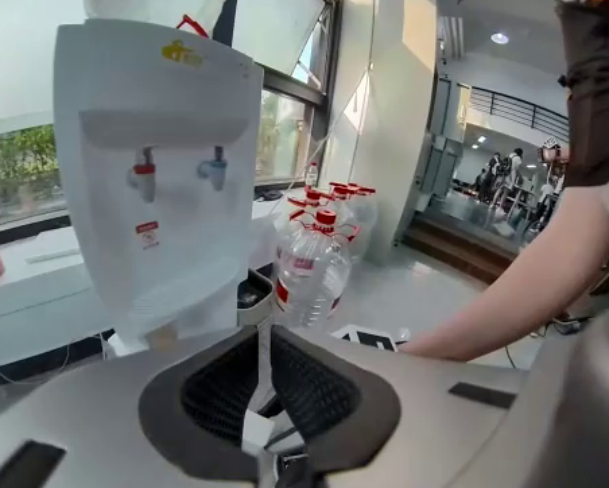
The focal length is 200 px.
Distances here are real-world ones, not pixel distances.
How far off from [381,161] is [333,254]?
0.924 meters

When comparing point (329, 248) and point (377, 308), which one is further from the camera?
point (377, 308)

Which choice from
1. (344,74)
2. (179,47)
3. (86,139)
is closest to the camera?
(86,139)

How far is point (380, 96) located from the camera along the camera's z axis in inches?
43.86

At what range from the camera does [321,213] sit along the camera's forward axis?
65.0 centimetres

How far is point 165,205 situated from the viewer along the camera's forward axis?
0.808 feet

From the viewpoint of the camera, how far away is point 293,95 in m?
1.075

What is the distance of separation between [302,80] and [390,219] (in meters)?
1.137

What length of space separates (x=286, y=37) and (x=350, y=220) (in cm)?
118.7

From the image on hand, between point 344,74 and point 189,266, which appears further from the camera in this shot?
point 344,74

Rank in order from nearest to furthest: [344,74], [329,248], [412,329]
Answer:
1. [329,248]
2. [412,329]
3. [344,74]

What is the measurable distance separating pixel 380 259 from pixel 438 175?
44.45 inches

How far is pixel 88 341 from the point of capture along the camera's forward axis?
454mm

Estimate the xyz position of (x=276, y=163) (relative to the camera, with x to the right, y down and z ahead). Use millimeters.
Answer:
(-191, -590, 1414)

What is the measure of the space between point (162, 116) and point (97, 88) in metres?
0.081

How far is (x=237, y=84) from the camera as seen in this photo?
0.781 feet

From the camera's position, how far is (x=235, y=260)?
0.417 m

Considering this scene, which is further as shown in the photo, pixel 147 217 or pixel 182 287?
pixel 182 287

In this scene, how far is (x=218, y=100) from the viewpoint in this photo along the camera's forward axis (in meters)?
0.227

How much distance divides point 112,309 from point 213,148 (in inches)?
11.42

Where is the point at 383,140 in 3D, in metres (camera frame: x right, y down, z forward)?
(0.527, -0.647, 1.208)

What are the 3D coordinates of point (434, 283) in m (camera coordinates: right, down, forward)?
(0.953, 0.297, 1.415)

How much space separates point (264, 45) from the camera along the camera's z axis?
82.8 centimetres
